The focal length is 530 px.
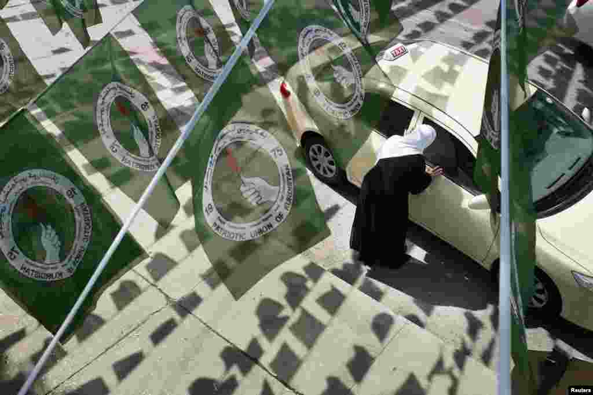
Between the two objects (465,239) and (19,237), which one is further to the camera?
(465,239)

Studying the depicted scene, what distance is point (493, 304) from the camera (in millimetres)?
5379

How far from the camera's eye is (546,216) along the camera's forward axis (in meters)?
4.82

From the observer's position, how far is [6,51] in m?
5.47

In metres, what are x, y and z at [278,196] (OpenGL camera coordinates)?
(-0.12, 0.01, -3.60)

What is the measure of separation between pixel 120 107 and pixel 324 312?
2.79m

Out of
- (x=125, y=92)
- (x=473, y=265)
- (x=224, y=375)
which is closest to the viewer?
(x=125, y=92)

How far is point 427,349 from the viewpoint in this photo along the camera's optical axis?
4867 mm

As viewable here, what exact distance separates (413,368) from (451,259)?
1569mm

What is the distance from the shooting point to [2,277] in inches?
123

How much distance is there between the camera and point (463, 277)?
18.6 ft

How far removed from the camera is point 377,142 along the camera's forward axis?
5.70 meters

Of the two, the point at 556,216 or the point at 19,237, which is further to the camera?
the point at 556,216

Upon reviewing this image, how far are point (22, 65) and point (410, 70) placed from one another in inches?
166

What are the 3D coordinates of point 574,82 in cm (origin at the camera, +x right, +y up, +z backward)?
(441, 183, -835)

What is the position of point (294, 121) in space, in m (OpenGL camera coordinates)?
(-0.03, 0.97, -6.66)

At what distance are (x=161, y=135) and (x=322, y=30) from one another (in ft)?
4.82

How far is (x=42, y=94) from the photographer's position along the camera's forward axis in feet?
11.1

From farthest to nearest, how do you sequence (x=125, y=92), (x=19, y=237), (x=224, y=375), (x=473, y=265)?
(x=473, y=265)
(x=224, y=375)
(x=125, y=92)
(x=19, y=237)

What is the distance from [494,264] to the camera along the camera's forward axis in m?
5.23

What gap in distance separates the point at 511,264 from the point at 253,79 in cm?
196

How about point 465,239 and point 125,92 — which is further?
point 465,239

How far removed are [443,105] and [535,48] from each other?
1.77 metres
